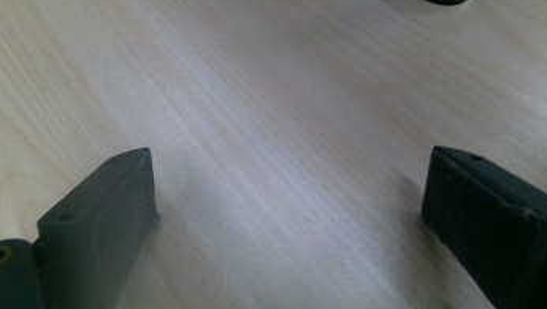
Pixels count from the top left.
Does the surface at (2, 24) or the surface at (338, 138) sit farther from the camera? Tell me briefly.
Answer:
the surface at (2, 24)
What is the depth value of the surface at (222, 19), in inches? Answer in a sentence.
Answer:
The camera is 5.5 inches from the surface at (222, 19).
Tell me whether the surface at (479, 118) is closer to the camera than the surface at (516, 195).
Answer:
no
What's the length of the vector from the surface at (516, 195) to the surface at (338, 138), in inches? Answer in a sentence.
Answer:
I get 2.2 inches.
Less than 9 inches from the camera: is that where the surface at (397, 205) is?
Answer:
yes
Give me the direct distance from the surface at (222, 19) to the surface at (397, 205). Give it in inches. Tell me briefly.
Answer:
Just about 3.9 inches.
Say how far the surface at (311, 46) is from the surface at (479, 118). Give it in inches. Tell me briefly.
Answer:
2.6 inches
